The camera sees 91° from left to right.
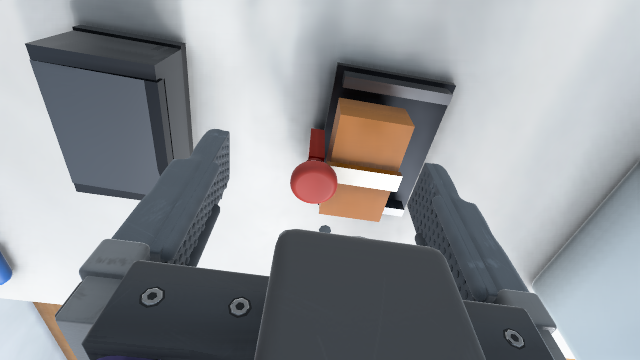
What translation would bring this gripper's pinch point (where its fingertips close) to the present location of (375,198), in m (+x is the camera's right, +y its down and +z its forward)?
(0.035, 0.017, 0.055)

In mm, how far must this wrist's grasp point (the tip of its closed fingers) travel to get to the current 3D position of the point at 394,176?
59

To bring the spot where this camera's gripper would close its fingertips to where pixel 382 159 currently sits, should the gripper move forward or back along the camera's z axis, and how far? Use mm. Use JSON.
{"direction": "forward", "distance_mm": 37}

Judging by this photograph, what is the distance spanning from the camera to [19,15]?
0.193m

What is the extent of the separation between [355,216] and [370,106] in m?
0.077

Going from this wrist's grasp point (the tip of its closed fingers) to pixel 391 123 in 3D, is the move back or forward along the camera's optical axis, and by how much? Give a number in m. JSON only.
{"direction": "forward", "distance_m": 0.023}

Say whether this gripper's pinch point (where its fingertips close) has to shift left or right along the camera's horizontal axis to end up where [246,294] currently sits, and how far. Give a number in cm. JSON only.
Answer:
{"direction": "left", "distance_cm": 1.8}

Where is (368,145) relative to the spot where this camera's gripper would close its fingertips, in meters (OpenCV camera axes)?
(0.027, -0.016, 0.032)

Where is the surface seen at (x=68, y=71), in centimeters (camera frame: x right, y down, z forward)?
(-13.3, -5.7, 16.6)

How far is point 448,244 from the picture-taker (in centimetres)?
11.9

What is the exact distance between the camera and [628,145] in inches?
9.34

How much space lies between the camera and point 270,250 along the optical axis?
31.0 cm

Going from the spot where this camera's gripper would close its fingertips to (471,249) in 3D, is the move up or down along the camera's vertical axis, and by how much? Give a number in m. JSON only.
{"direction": "down", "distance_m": 0.029}

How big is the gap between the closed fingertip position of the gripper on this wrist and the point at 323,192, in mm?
28

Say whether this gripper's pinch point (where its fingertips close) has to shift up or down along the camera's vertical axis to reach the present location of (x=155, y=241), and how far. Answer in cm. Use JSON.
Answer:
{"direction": "down", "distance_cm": 2.2}

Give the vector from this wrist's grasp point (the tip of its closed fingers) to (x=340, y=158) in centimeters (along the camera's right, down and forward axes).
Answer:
(1.0, -0.9, 3.7)

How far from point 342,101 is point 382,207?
77mm

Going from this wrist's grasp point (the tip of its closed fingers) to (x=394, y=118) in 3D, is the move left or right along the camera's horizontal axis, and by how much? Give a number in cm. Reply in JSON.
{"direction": "right", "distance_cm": 4.2}

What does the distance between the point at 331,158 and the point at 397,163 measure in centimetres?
4.2

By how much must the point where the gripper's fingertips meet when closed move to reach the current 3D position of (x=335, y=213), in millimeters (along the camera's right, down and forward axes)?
(9, 28, 63)
